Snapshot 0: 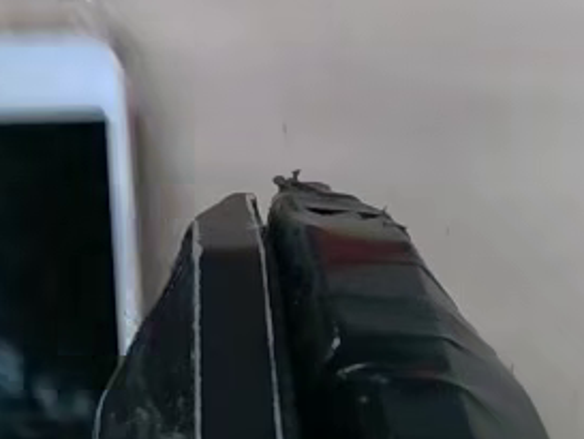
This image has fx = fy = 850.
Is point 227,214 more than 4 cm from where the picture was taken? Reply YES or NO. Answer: YES
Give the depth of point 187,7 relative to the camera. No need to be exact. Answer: Point 187,7 sits about 17 cm away.
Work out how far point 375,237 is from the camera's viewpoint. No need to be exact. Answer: Around 8 cm.
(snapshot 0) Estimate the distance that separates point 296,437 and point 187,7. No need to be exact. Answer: Roughly 13 cm in a straight line.
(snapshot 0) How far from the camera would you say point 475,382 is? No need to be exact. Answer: It's roughly 7 cm from the lens.
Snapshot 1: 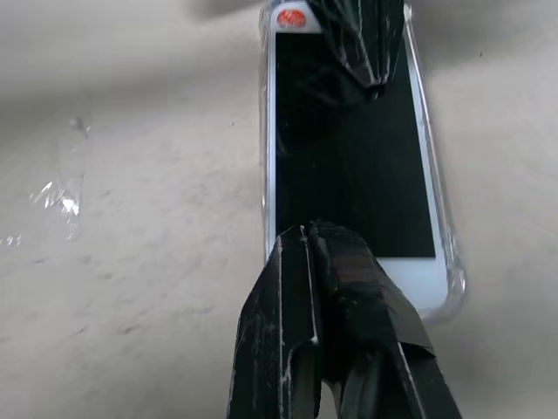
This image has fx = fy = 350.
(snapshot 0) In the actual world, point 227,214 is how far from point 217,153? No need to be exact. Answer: About 8 cm, straight-line.
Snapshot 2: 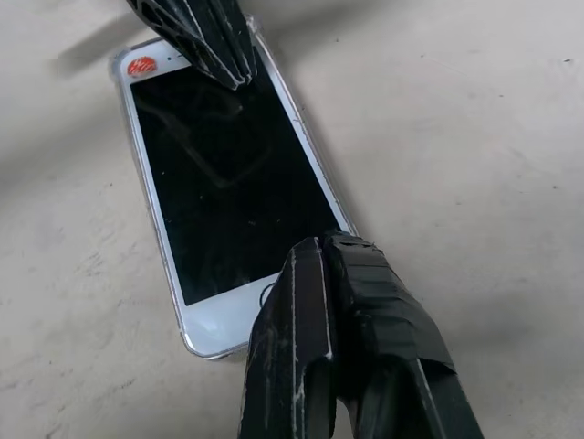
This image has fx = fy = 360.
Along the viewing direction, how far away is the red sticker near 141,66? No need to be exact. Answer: Its depth is about 14 cm.
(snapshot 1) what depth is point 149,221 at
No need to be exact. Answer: I'd estimate 12 cm.
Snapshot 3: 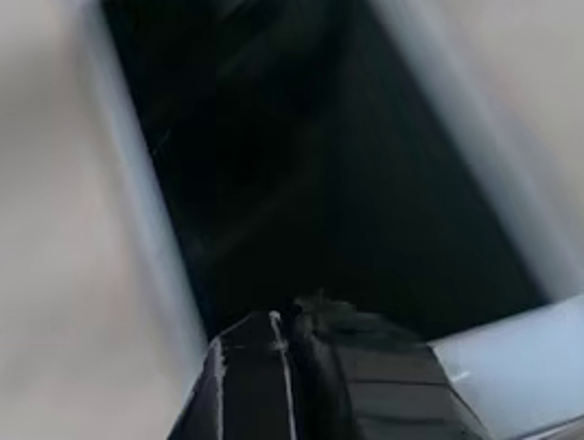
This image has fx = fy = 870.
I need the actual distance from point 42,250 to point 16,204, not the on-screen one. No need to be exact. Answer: About 1 cm, straight-line.
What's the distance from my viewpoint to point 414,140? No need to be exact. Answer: Approximately 14 cm.
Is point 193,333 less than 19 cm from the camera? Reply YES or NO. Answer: YES
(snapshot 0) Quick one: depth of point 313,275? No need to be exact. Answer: It's 7 cm away.
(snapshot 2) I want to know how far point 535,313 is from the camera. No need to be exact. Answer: About 10 cm.
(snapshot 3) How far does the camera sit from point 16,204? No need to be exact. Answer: It's roughly 14 cm from the lens.
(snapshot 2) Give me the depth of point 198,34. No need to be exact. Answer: 11 cm from the camera.
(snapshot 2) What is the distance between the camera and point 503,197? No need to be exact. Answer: It's roughly 11 cm from the lens.
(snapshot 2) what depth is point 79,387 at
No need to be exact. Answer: Depth: 10 cm.
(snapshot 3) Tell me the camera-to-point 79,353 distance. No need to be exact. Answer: 13 cm or so.
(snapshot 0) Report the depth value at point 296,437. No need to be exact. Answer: That's 6 cm.
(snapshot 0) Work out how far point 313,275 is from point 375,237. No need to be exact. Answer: I'd say 1 cm.
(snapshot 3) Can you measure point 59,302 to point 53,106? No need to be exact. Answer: About 4 cm, straight-line.
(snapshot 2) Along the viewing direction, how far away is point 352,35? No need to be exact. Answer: Around 14 cm.
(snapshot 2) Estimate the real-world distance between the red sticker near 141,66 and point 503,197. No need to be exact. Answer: approx 14 cm
